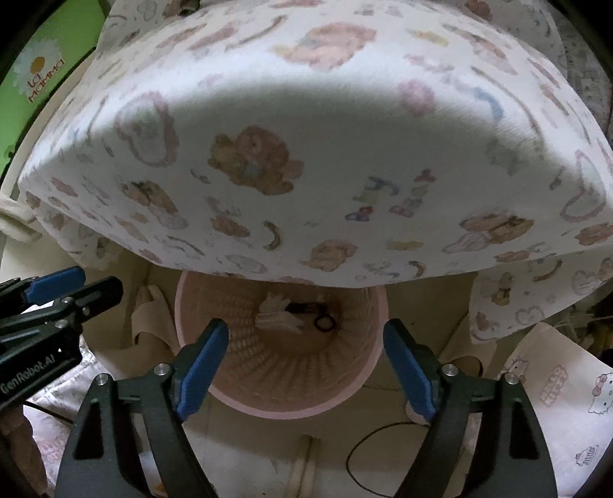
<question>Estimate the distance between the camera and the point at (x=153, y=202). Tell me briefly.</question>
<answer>About 10.6 cm.</answer>
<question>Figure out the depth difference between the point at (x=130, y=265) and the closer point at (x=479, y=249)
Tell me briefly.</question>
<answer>That's about 33.0 cm.</answer>
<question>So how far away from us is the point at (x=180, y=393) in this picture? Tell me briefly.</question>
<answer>I'd say 6.1 cm.</answer>
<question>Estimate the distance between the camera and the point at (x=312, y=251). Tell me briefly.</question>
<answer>The point at (x=312, y=251) sits about 13.1 cm away.</answer>
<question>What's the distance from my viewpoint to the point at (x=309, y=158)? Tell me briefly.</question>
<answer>Its depth is about 6.5 cm.</answer>
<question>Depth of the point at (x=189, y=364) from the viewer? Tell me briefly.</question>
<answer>Roughly 7.4 cm from the viewpoint.</answer>
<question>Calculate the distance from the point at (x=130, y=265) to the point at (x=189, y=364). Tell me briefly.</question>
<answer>roughly 50.3 cm</answer>
